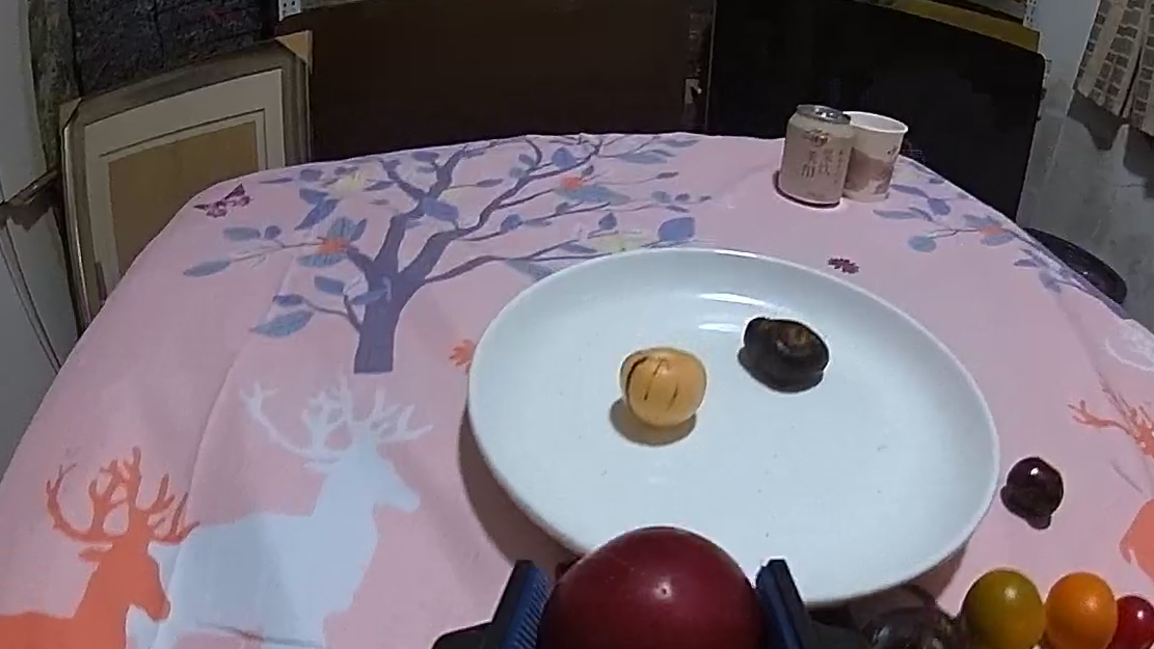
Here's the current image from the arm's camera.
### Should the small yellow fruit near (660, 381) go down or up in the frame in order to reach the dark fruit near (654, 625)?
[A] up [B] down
B

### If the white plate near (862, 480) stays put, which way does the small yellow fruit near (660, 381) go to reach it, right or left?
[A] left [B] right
B

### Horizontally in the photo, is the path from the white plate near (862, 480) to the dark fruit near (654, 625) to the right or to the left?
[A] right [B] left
B

